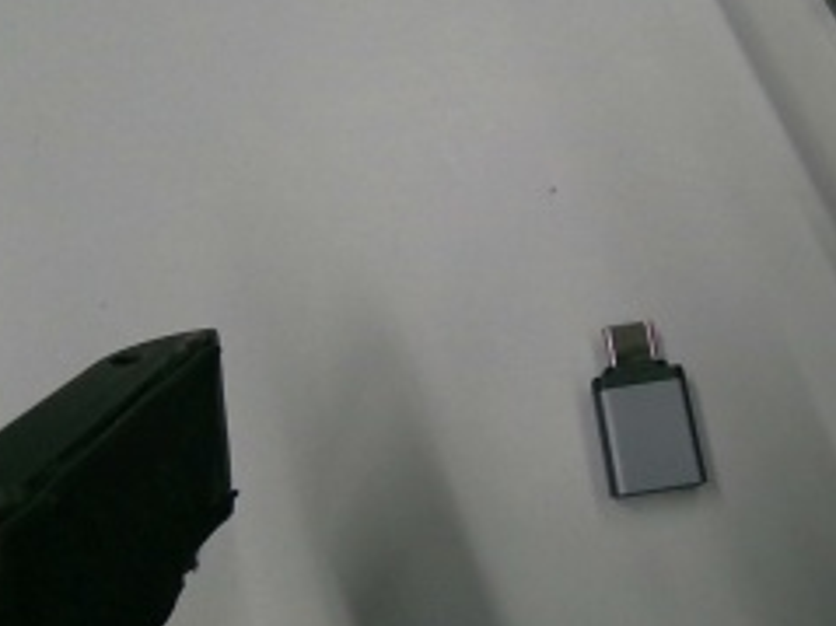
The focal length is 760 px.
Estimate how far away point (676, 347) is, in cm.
12.5
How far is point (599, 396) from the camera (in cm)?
11.7
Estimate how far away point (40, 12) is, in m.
0.15
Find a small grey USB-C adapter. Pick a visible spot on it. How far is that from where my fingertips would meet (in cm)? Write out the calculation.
Where the fingertips would meet: pixel (580, 341), depth: about 11.2 cm
Small grey USB-C adapter: pixel (641, 400), depth: about 11.6 cm
Ahead = object depth - fingertip depth = 11.6 - 11.2 = 0.4 cm
Right of the fingertips: about 1.0 cm
Down from the fingertips: about 0.9 cm
Distance = sqrt(ahead^2 + right^2 + down^2) = sqrt(0.4^2 + 1.0^2 + 0.9^2) = 1.4 cm
